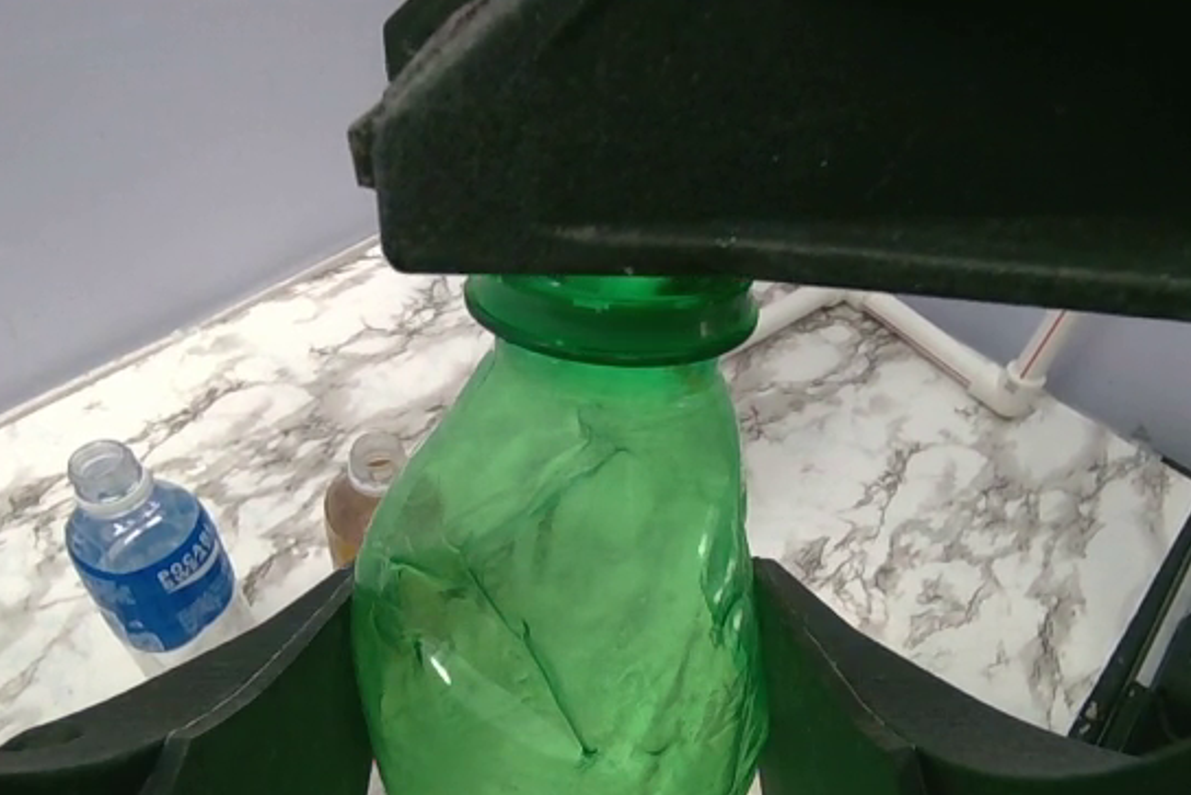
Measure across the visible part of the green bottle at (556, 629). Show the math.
Actual size ≈ 5.6 cm
Edges: (356, 635), (754, 624)
Size in the image = √((754 - 356)² + (635 - 624)²) = 398 px
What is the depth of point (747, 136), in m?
0.07
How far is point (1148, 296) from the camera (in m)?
0.07
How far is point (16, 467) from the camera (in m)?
0.61
